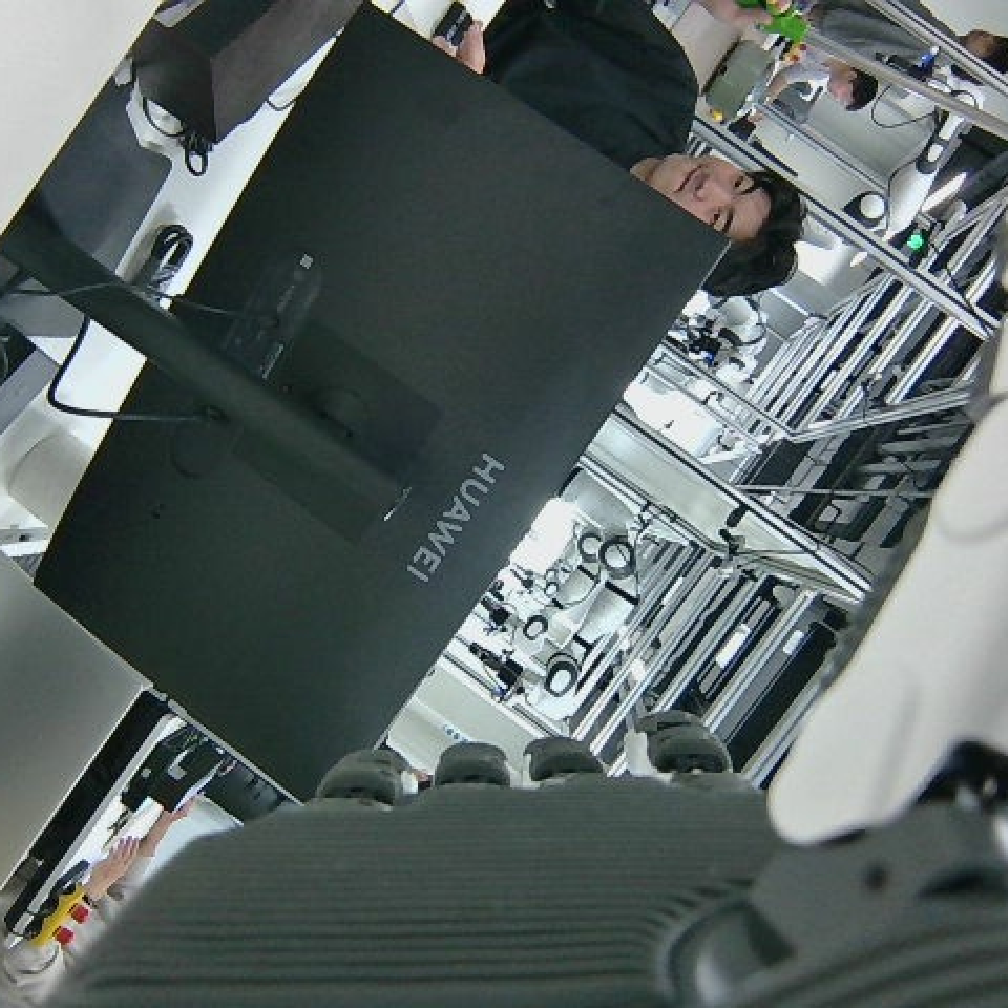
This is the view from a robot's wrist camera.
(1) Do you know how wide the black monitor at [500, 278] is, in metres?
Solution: 0.314 m
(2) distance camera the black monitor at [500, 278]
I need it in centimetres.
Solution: 68.3 cm
